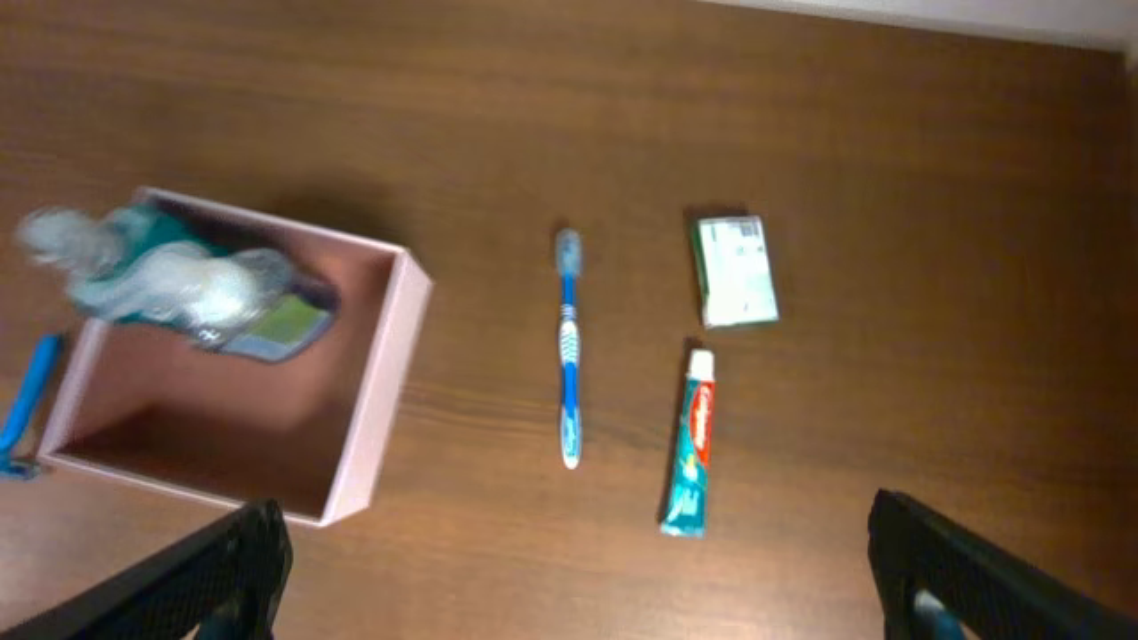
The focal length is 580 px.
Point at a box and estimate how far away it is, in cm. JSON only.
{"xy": [223, 429], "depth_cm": 46.4}
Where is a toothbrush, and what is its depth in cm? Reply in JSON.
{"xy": [566, 237], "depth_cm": 47.6}
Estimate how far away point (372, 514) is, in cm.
45.5
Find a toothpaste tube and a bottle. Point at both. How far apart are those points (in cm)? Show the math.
Toothpaste tube: at (685, 521), depth ≈ 44.8 cm
Bottle: at (152, 276), depth ≈ 31.9 cm
Difference in the image plane ≈ 37.2 cm
Depth difference = 44.8 − 31.9 = 12.9 cm
Total distance = √(difference in the image plane² + depth difference²) = √(37.2² + 12.9²) = 39.4 cm
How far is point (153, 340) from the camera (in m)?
0.44
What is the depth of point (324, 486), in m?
0.46
